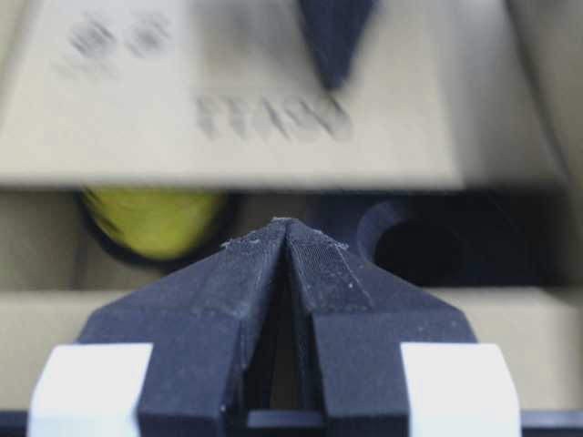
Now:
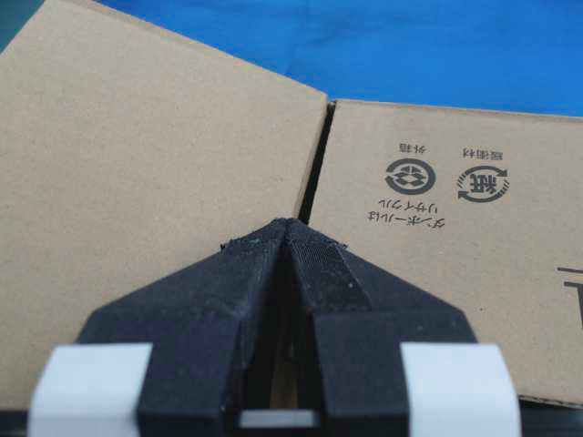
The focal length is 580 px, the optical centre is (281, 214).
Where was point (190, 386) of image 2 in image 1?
on the gripper
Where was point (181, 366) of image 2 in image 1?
on the gripper
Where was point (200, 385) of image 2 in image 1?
on the gripper
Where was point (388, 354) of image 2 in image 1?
on the gripper
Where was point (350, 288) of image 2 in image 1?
on the gripper
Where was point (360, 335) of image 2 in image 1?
on the gripper
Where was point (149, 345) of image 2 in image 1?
on the gripper
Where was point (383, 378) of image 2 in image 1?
on the gripper
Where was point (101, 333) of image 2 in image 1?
on the gripper
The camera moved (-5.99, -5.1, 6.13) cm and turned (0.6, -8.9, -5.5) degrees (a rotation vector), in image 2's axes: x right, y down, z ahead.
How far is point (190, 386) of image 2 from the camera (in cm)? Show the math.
Match in image 1: it moves with the camera, so can't triangulate
Depth by eye: about 6.5 cm
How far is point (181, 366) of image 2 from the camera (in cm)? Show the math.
Match in image 1: it moves with the camera, so can't triangulate
Depth by eye: about 6.8 cm
